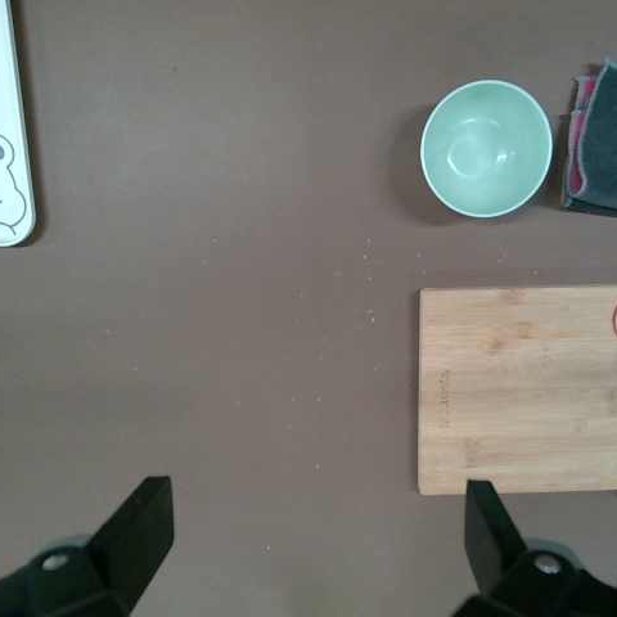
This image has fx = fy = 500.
How much more forward travel do the fingers need to be level with the wooden cutting board at (526, 366) in centimetres? Answer in JSON.
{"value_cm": 36.2}
You're trying to reach the wooden cutting board at (526, 366). Move left or right? Answer in JSON.
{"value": "right"}
